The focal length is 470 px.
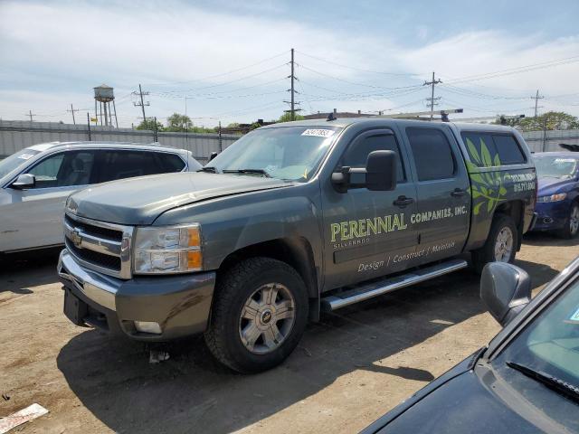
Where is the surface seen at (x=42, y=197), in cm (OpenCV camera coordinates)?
(-341, -27, 641)

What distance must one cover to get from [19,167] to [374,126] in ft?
15.9

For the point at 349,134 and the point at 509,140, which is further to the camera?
the point at 509,140

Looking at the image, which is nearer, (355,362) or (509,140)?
(355,362)

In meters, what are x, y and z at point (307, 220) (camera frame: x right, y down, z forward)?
(0.14, 0.02, 3.64)

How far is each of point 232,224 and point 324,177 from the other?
1009 millimetres

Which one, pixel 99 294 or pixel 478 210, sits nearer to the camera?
pixel 99 294

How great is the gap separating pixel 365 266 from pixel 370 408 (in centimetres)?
140

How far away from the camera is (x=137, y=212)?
305 cm

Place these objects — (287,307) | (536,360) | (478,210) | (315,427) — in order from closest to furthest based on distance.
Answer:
(536,360) < (315,427) < (287,307) < (478,210)

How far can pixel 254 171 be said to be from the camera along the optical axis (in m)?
4.19

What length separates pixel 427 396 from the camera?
1580mm

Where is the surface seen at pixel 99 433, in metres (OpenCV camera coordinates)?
(-1.14, 1.31, 2.81)

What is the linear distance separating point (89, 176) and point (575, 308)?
661 cm

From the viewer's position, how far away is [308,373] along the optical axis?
11.6ft

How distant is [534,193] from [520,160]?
19.6 inches

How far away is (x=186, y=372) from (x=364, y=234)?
1.85 m

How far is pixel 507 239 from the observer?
6086mm

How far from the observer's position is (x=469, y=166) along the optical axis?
5.34m

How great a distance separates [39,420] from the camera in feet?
9.65

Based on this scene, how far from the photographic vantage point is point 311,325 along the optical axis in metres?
4.46

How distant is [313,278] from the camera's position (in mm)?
3773

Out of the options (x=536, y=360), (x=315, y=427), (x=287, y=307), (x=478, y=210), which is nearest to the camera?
(x=536, y=360)
